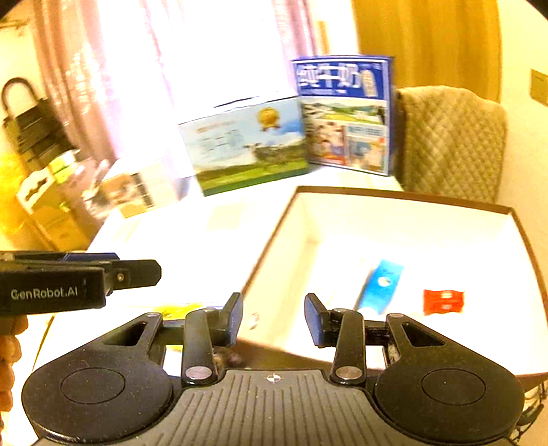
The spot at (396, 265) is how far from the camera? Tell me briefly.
It's roughly 36.8 centimeters from the lens.
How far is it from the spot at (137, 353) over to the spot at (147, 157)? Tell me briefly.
Roughly 63.9 centimeters.
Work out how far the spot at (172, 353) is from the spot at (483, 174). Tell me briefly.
roughly 94.0 centimeters
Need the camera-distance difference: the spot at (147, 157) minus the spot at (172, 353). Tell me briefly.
It's 25.0 centimeters deeper.
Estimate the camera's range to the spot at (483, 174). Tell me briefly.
Looks like 59.7 centimeters.
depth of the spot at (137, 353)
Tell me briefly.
6.0 centimeters.
